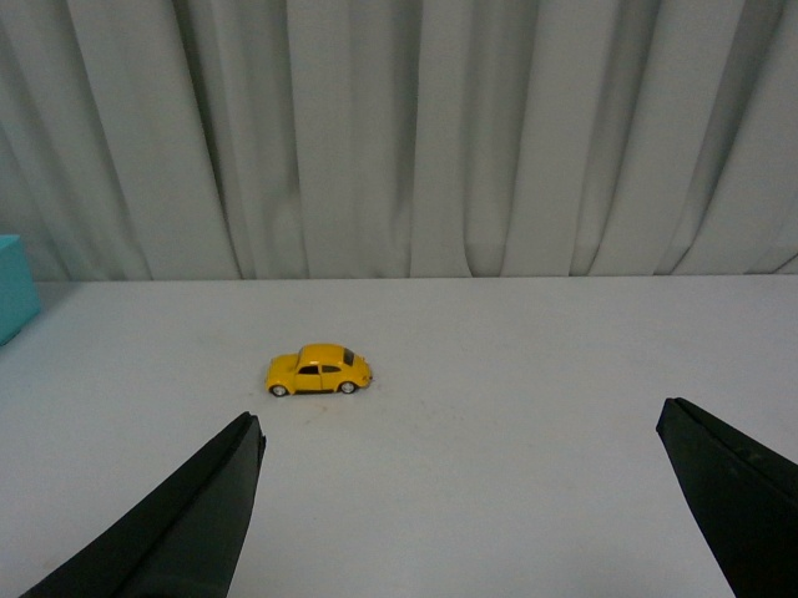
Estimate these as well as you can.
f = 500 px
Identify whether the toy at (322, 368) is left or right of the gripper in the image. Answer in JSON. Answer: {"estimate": "left"}
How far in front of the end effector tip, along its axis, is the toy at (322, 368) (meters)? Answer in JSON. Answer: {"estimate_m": 0.281}
